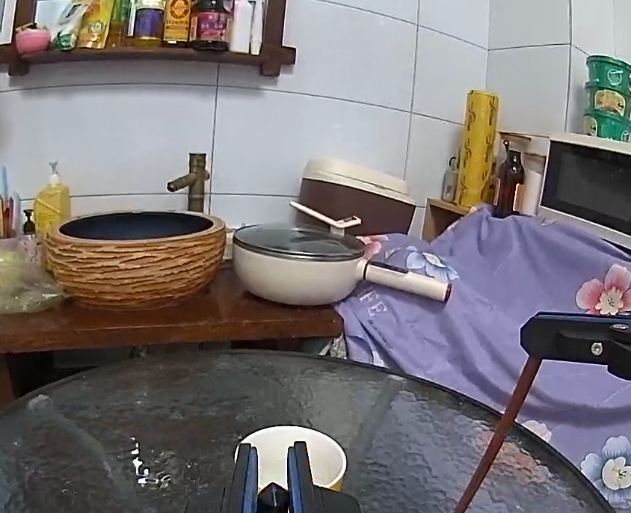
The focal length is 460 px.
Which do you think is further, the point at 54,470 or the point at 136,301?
the point at 136,301

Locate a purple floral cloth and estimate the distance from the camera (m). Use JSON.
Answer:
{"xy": [494, 289], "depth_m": 1.028}

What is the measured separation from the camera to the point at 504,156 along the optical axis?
51.01 inches

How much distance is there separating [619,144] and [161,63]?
3.786ft

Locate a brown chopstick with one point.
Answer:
[488,455]

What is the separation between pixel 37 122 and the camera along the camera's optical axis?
1.007 metres

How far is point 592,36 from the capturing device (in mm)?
1114

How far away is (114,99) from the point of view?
42.27 inches

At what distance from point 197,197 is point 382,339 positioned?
581mm

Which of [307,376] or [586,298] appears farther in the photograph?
[586,298]

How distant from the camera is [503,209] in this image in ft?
3.931

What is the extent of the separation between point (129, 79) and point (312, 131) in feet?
1.733

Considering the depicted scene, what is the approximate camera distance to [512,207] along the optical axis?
1.192 meters

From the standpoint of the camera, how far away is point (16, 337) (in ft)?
2.247

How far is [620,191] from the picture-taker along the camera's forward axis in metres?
0.908

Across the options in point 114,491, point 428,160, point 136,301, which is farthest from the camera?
point 428,160

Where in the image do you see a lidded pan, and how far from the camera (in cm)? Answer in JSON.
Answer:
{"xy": [299, 271], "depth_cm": 88.0}

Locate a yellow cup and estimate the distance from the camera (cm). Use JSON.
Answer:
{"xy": [323, 466], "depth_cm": 31.7}

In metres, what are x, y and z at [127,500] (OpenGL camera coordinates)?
(-0.181, -0.231, -0.369)

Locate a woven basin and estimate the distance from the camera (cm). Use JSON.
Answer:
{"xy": [138, 260], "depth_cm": 77.4}

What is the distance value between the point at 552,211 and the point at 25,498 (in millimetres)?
1263

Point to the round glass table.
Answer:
(52,470)

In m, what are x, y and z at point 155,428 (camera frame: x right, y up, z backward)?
(-0.191, -0.201, -0.494)
